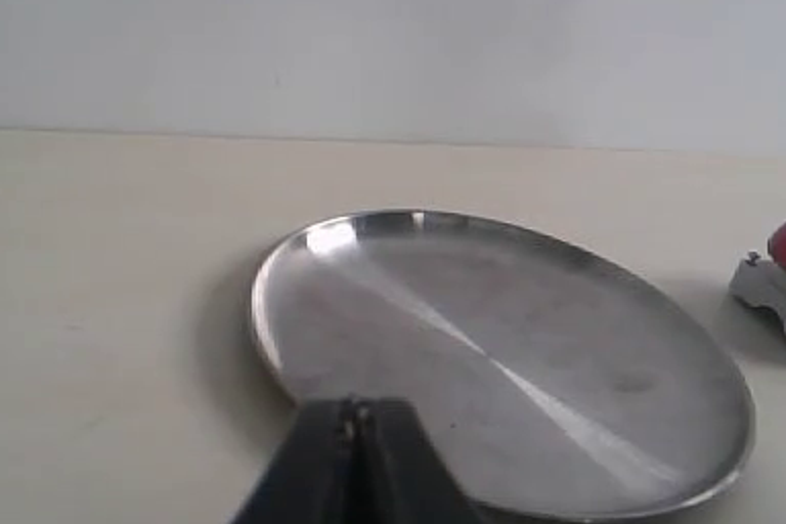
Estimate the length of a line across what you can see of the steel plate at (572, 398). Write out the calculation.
True size ≈ 26.2 cm
Edges: (277, 248), (736, 477)
Size in pixels = √((736 − 277)² + (477 − 248)²) = 513 px
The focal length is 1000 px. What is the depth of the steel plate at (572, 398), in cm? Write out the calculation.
Depth = focal length × true size ÷ size in pixels = 1000 × 26.2 ÷ 513 = 51.1 cm
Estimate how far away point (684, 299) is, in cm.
62.7
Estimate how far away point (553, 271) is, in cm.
62.1
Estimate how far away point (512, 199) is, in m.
0.72
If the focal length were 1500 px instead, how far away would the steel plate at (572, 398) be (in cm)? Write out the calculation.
Depth = focal length × true size ÷ size in pixels = 1500 × 26.2 ÷ 513 = 76.6 cm
